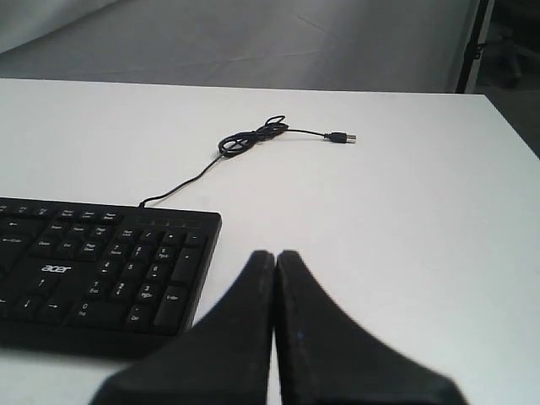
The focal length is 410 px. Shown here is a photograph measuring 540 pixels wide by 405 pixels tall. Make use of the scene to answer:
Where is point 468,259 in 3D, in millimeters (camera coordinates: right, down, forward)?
(173, 64, 365)

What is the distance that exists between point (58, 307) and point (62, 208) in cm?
11.1

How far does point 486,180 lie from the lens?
46.5 cm

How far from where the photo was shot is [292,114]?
0.600 m

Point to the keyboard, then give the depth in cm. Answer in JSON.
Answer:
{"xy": [101, 265], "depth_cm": 31.5}

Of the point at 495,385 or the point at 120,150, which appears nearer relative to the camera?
the point at 495,385

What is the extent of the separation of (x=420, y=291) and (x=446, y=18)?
36.33 inches

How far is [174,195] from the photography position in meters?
0.435

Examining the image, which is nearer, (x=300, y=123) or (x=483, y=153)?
(x=483, y=153)

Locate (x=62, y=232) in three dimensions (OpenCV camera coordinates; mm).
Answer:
(-169, 38, 344)

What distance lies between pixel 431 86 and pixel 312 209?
0.861m

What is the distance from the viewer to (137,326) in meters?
0.276

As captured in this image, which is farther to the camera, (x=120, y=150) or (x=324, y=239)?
(x=120, y=150)

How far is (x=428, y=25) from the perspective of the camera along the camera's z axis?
3.441 feet

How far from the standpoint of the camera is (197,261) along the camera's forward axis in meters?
0.321

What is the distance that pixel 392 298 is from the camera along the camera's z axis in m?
0.329

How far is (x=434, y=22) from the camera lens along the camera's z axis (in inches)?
41.16

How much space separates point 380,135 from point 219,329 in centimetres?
50.7
